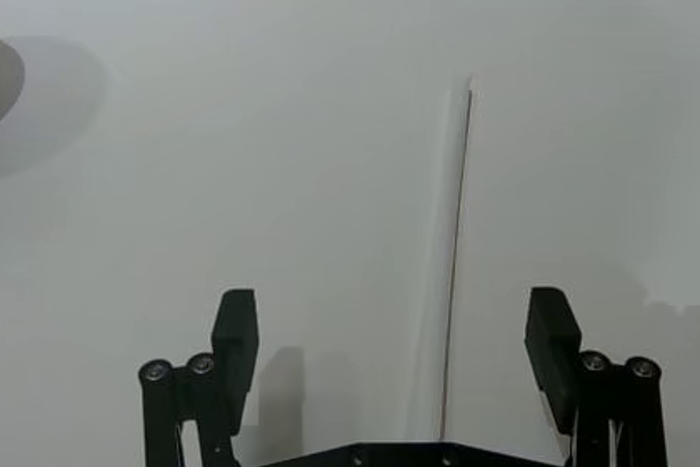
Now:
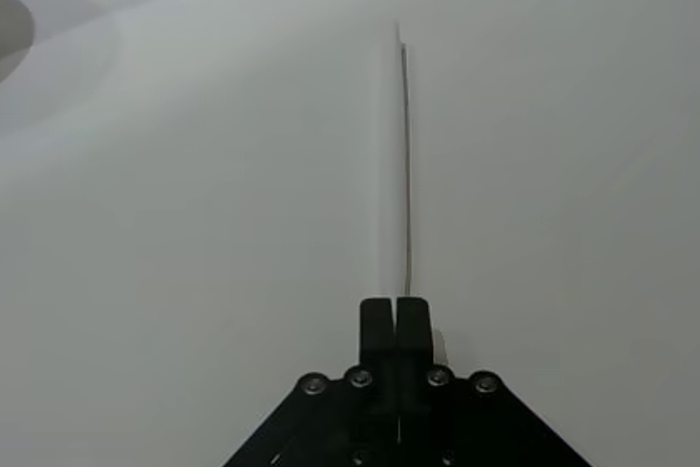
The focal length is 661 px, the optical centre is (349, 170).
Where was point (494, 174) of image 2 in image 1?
[461, 209]
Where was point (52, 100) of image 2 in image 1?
[43, 144]
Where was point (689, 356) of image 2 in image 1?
hidden
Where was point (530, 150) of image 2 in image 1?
[496, 186]
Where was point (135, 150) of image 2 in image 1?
[122, 192]
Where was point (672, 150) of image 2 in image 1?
[630, 183]
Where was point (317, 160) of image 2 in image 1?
[294, 199]
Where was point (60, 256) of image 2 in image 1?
[51, 296]
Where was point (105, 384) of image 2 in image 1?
[94, 419]
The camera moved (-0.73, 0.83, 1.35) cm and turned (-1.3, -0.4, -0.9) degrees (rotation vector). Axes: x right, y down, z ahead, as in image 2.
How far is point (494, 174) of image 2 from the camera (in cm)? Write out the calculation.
In image 1: (461, 209)
Lens distortion: small
Corrected for the turn = (461, 209) rotated by (1.3, 0.4, 0.9) degrees = (465, 196)
Shift in x = 465 - 494 = -29 px
Pixels from centre = 465 - 349 = 116 px
Depth = (focal length * move right - pixels from centre * move ahead) / shift = (661 * (-0.73) - 116 * 1.35) / (-29) = (-482.53 - 156.6) / (-29) = -639.13 / (-29) = 22.0 cm
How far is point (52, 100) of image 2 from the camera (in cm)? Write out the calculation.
In image 1: (43, 144)
Lens distortion: small
Corrected for the turn = (43, 144) rotated by (1.3, 0.4, 0.9) degrees = (49, 124)
Shift in y = 124 - 100 = 24 px
Pixels from centre = 124 - 170 = -46 px
Depth = (focal length * move down - pixels from centre * move ahead) / shift = (661 * 0.83 - (-46) * 1.35) / 24 = (548.63 - (-62.1)) / 24 = 610.73 / 24 = 25.4 cm
